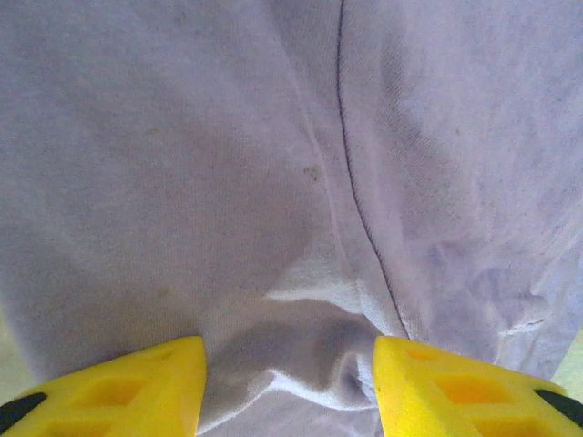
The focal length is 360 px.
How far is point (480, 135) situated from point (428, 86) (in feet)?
0.11

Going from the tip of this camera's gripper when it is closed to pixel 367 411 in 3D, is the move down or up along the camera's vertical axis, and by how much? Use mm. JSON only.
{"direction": "down", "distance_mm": 40}

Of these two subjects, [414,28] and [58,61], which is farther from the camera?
[414,28]

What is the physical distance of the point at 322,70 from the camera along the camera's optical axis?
0.267 feet

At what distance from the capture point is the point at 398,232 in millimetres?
115

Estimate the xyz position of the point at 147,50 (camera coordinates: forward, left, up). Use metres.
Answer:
(0.065, 0.025, 0.031)

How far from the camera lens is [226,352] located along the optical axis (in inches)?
3.81

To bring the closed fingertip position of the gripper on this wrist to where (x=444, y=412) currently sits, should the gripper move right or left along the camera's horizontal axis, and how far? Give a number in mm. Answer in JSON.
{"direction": "right", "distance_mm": 25}

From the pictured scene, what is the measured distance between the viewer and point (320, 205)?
9.5cm

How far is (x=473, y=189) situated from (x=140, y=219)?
0.349 ft

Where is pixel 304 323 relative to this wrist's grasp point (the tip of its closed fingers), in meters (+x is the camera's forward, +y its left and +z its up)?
(0.014, -0.005, 0.004)

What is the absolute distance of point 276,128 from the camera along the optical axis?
0.08m

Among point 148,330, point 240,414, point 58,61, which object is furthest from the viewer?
point 240,414

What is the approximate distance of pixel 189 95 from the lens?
0.07m

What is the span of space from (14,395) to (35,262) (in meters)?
0.03

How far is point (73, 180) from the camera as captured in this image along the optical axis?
0.224ft

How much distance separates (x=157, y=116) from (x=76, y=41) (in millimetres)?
17

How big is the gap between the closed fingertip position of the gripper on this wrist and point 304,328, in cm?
1.5

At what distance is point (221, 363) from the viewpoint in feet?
0.32

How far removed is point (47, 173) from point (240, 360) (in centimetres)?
6.6

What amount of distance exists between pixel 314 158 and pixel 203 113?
3.0 cm

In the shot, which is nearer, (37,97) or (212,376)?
(37,97)

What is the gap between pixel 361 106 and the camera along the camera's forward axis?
0.295 ft

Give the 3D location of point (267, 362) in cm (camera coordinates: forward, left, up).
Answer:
(10.1, 0.5, -4.0)

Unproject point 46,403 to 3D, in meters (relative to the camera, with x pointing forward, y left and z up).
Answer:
(0.060, 0.041, -0.031)

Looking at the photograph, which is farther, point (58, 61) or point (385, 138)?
point (385, 138)

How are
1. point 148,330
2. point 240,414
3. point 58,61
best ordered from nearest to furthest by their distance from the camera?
point 58,61 < point 148,330 < point 240,414
